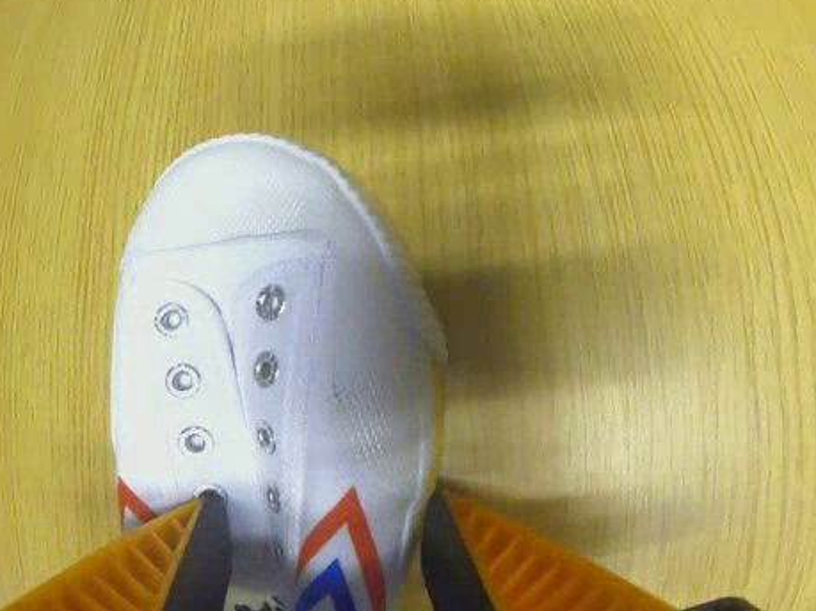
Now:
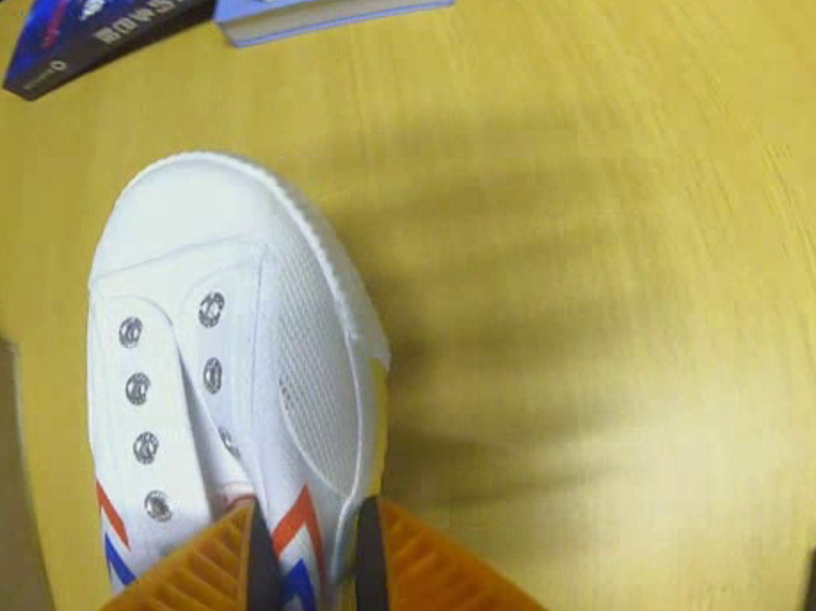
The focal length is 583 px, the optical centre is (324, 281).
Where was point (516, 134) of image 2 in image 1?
[318, 22]
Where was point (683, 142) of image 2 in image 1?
[558, 39]
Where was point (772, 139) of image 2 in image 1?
[701, 47]
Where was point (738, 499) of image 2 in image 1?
hidden
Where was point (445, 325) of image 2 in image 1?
hidden
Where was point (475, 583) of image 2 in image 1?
on the gripper
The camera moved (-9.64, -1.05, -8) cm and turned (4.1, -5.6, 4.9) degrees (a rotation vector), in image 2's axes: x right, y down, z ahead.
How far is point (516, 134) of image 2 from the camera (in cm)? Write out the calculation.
Same point in image 1: (318, 22)
Lens distortion: too large to triangulate
Depth ≈ 30.0 cm
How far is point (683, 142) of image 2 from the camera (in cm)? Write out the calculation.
Same point in image 1: (558, 39)
Lens distortion: too large to triangulate
Depth ≈ 25.9 cm
